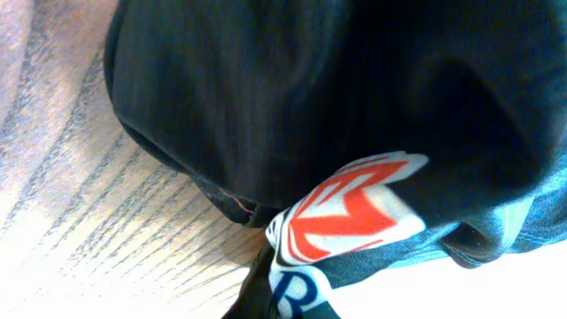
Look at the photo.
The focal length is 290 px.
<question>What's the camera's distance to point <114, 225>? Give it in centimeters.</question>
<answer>10.2 cm.</answer>
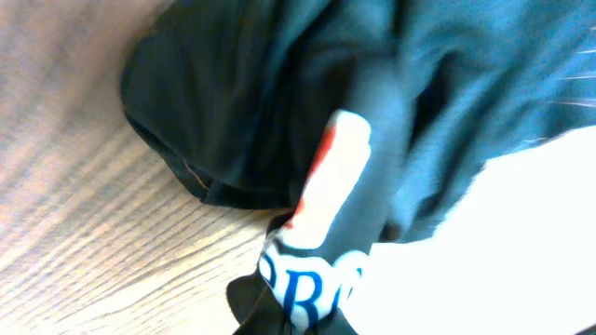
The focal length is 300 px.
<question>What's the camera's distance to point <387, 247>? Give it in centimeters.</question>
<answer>18.9 cm.</answer>
